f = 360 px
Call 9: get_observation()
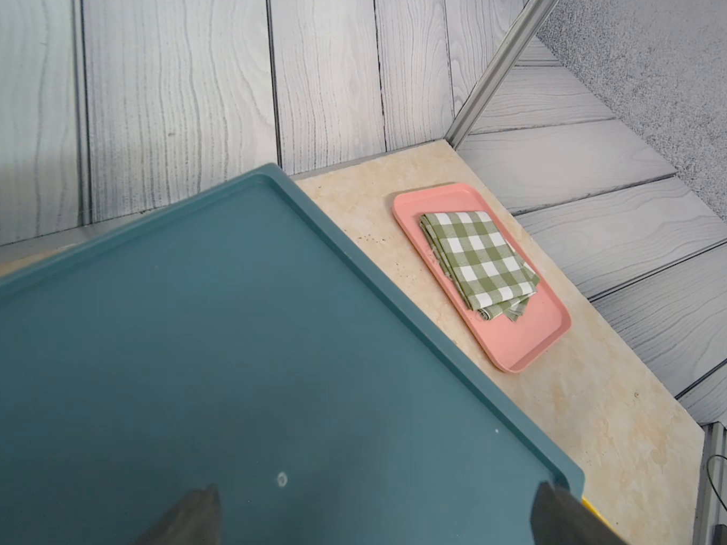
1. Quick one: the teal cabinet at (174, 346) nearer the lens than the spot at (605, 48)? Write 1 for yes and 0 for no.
1
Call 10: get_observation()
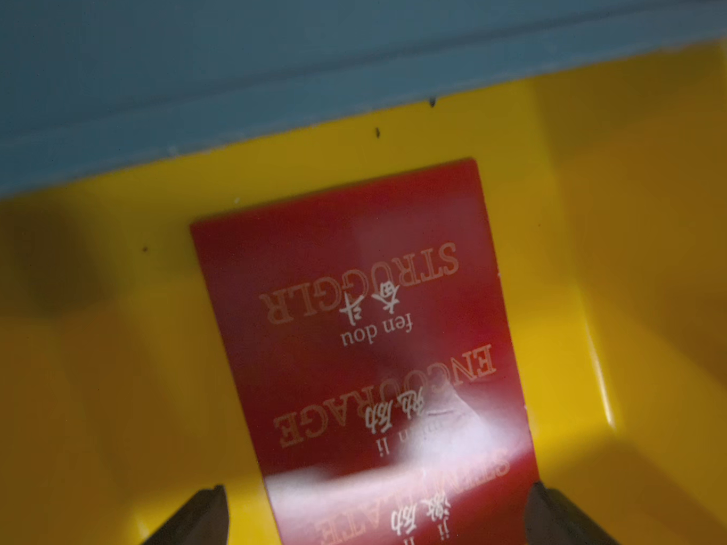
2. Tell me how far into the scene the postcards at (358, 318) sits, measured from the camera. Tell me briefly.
4.8 in.
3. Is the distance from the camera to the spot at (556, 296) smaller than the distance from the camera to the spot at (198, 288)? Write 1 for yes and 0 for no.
0
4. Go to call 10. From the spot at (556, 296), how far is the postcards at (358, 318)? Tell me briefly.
It comes to 3.1 in.
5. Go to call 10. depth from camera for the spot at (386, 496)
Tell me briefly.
It's roughly 4.9 in from the lens.
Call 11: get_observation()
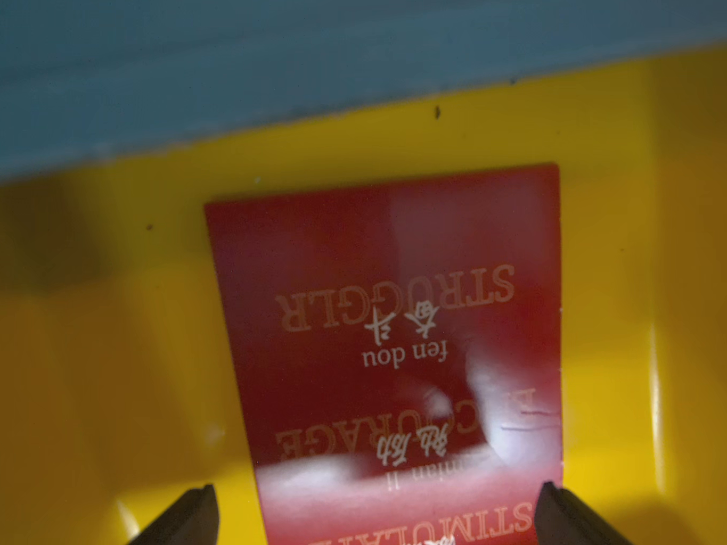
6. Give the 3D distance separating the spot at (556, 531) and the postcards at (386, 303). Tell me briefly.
Best guess: 2.6 in.
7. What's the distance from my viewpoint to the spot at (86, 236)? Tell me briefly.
Around 3.9 in.
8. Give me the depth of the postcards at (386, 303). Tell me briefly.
4.0 in.
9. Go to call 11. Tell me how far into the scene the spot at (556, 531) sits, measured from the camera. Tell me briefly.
It's 3.1 in away.
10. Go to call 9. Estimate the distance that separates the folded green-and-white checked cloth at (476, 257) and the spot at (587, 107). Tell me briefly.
Straight line: 13.0 in.
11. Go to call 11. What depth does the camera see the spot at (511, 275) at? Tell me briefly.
It's roughly 4.1 in from the lens.
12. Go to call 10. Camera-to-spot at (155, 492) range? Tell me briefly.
Estimated at 4.5 in.
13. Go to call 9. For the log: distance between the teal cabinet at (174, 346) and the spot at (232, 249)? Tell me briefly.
About 1.7 in, straight-line.
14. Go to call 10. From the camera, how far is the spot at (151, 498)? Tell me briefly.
4.5 in, roughly.
